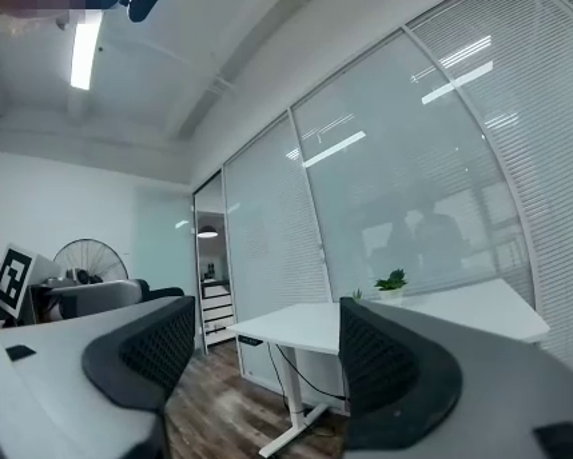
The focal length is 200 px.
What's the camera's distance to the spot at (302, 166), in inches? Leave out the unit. 56.1
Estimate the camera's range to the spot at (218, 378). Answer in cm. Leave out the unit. 174.1
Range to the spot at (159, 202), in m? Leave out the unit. 2.318
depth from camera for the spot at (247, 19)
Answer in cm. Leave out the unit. 129.2
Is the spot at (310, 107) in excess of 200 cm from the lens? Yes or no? no
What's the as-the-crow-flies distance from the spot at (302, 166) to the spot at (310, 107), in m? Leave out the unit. 0.474
